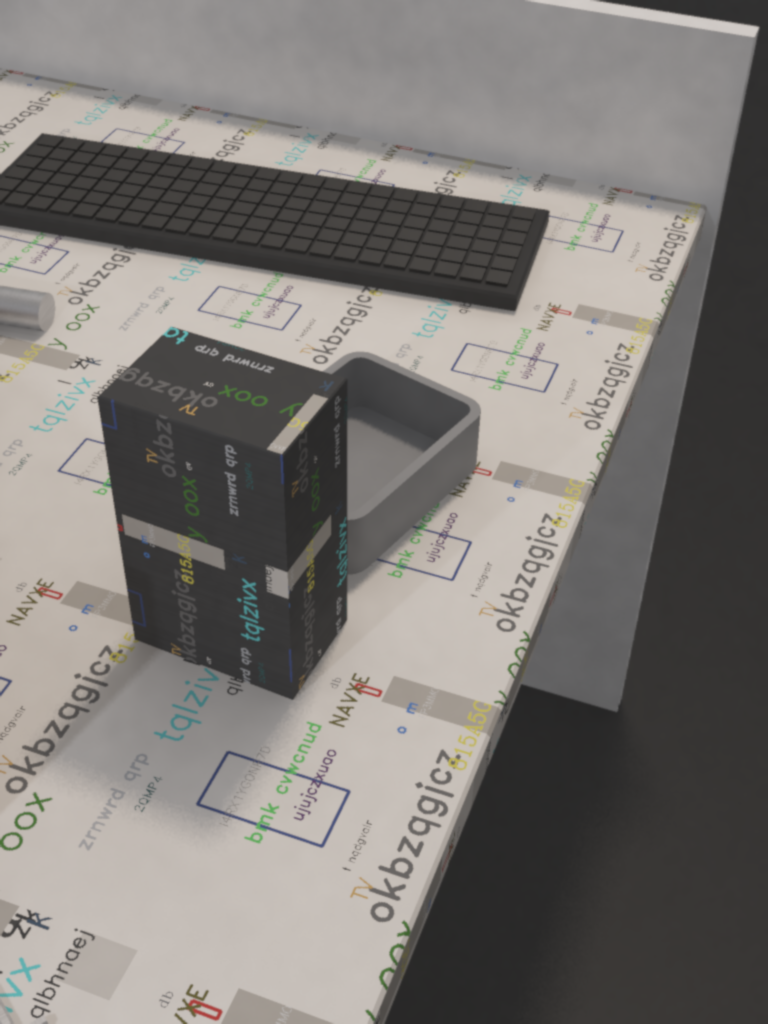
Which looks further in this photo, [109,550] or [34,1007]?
[109,550]

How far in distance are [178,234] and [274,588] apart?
0.454 metres

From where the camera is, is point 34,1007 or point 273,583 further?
point 273,583

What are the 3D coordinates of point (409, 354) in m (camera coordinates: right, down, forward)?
(0.018, -0.109, 0.940)

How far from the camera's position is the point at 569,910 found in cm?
133.3

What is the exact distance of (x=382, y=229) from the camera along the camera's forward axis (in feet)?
3.381

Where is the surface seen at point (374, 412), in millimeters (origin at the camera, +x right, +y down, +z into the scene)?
(-6, -65, 886)

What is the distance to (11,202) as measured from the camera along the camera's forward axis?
1.051 m

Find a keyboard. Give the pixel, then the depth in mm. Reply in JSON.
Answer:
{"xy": [275, 219], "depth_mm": 1045}

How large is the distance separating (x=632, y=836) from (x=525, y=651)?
2.387 ft

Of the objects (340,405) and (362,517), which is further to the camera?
(362,517)

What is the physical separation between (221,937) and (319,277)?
1.770 feet

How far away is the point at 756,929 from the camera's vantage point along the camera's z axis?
132.1 centimetres

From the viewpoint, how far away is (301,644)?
2.278ft

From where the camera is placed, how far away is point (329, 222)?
103.7 centimetres

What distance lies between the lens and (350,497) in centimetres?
82.4

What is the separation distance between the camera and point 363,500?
0.822 m

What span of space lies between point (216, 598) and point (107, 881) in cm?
14.5
